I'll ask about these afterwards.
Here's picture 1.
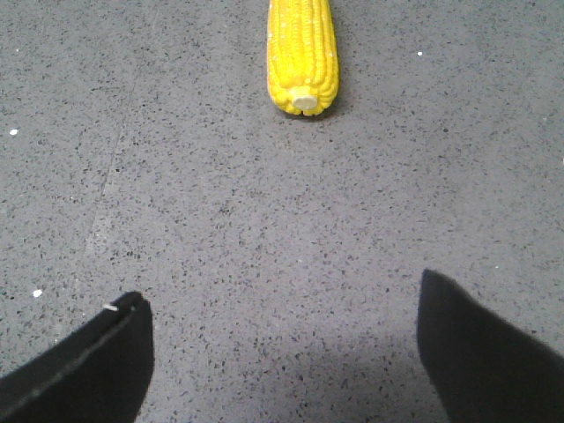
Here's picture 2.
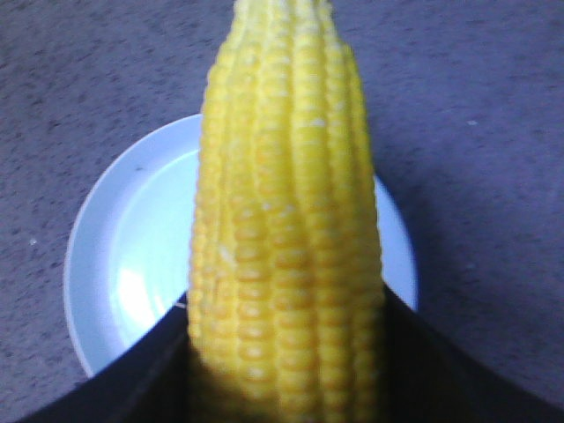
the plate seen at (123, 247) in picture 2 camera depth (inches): 9.9
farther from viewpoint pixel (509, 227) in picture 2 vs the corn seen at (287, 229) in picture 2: pixel (509, 227) in picture 2
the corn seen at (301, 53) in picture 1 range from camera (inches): 11.7
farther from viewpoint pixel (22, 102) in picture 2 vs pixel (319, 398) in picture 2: pixel (22, 102) in picture 2
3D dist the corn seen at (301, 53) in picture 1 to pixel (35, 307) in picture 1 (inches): 9.0
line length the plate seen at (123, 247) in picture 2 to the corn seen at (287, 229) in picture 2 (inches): 7.7
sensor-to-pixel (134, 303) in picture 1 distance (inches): 4.1
